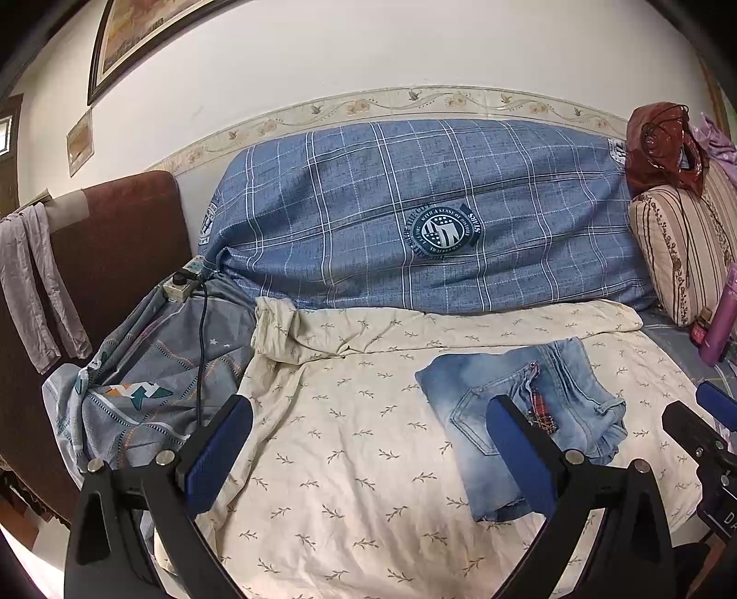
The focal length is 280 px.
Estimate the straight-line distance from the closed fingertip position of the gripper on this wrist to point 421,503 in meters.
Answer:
0.214

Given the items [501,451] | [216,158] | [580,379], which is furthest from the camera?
[216,158]

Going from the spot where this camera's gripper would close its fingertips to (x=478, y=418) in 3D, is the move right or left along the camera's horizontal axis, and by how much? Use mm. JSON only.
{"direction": "right", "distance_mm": 123}

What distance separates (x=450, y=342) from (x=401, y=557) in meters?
0.360

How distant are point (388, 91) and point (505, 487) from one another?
0.948 metres

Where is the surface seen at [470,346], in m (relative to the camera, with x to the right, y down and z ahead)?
(0.179, 0.051, 0.468)

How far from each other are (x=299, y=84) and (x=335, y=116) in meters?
0.176

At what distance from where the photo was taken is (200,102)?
25.89 inches

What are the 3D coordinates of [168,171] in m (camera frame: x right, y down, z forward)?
(-0.770, -0.563, 0.782)

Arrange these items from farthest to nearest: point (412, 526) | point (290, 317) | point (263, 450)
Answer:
point (290, 317), point (263, 450), point (412, 526)

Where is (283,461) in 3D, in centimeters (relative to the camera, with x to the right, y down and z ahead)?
(-10.9, 18.9, 32.2)

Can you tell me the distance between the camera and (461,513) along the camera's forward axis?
0.761 feet

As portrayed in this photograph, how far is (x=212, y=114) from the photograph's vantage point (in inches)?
27.11

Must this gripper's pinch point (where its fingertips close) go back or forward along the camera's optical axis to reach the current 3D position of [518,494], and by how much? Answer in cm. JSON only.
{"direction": "forward", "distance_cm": 5.7}

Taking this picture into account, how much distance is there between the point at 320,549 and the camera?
0.715 feet

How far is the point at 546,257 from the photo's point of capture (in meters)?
0.505

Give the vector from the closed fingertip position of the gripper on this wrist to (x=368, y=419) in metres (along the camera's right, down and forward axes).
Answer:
(0.001, 0.107, 0.241)

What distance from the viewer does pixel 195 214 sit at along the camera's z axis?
2.870 ft

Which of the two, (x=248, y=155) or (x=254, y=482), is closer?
(x=254, y=482)

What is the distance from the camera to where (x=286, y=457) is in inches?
12.88

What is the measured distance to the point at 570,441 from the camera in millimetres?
203

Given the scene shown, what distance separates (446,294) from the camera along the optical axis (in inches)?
21.25

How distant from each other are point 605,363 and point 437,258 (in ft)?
1.228

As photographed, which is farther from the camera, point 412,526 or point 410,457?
point 410,457

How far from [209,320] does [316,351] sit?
226 mm

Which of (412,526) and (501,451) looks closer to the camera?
(501,451)

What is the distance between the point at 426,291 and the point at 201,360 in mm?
429
